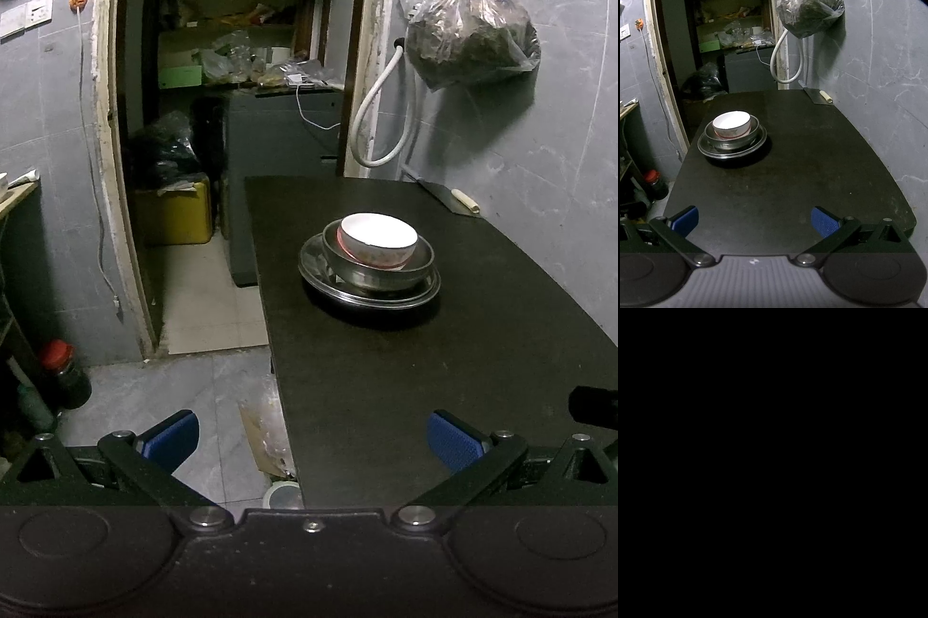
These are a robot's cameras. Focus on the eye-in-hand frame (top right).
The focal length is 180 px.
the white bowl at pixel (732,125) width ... 8.5 cm
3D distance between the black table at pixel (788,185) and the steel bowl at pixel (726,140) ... 15.4 cm
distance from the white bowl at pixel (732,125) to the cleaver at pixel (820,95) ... 47.3 cm
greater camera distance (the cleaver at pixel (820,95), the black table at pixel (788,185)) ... The cleaver
